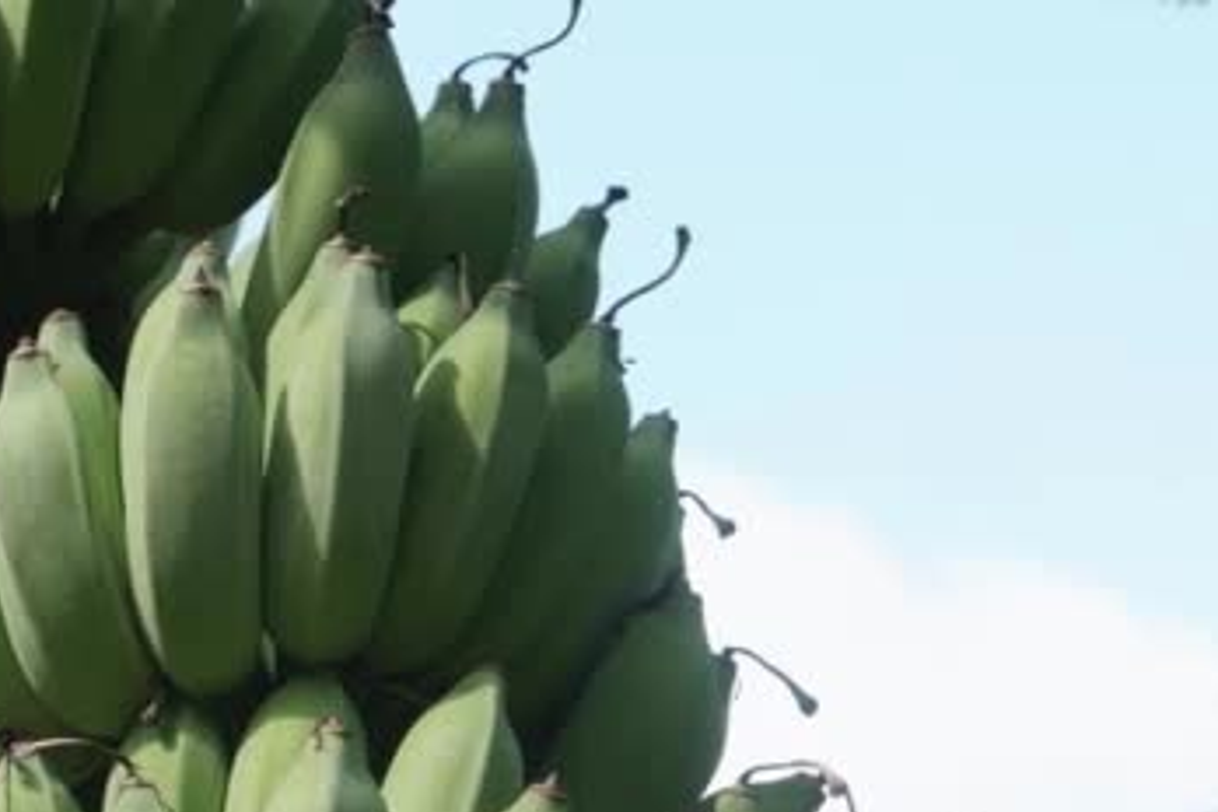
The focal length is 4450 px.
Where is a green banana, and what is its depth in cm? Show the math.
Pixel: (194, 495)
Edges: (187, 285), (204, 694)
Size in the image = √((204 - 187)² + (694 - 285)²) = 409 px
Real size ≈ 12.5 cm
Depth = focal length × real size / size in the image = 4450 × 12.5 / 409 = 136.0 cm
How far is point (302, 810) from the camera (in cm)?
129.4
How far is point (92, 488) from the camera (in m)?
1.389
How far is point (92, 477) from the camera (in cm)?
139.2
